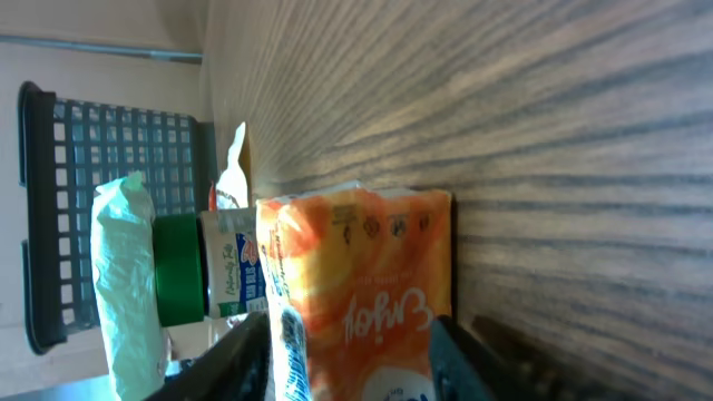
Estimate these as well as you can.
[request] How far forward along the approach axis does the green-lidded jar seen at column 206, row 261 sit relative to the gripper's fingertips?
[reply] It's 92 millimetres.
[request] Measure the gap from the fingertips to the packet seen at column 354, row 243.
[reply] Roughly 29 millimetres.
[request] By how much, and which way, is the green-lidded jar seen at column 206, row 261 off to the side of the gripper?
[reply] Maybe 80 millimetres to the left.
